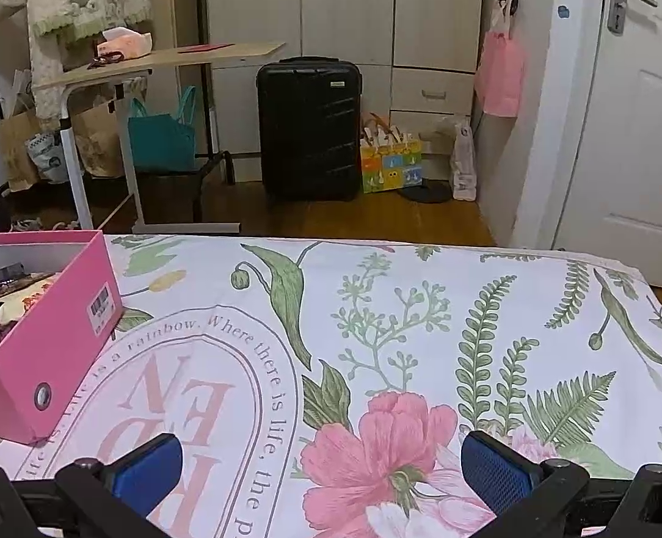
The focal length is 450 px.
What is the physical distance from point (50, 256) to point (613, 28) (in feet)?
4.509

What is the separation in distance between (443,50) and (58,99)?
55.53 inches

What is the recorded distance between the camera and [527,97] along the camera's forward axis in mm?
1215

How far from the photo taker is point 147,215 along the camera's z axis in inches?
61.19

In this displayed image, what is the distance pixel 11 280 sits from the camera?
14.45 inches

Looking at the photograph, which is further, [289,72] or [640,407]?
[289,72]

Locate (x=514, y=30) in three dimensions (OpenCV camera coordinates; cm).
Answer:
(59.2, -80.1, 126.0)

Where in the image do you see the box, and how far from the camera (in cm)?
[21, 375], 30.0 cm

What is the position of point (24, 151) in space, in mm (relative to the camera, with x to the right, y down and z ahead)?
(-1231, -528, 1516)

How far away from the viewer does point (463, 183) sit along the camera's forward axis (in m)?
1.785

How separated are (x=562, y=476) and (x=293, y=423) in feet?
0.989

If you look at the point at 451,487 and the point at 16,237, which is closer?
the point at 451,487

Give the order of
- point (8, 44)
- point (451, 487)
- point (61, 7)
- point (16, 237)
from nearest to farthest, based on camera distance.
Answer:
1. point (451, 487)
2. point (16, 237)
3. point (61, 7)
4. point (8, 44)

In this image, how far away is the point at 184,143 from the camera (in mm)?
1598

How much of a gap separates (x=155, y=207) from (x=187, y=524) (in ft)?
4.844

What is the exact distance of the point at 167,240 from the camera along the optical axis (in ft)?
2.096

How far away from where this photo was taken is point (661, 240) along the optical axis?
1.255 m

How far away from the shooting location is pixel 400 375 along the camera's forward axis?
40.4 cm
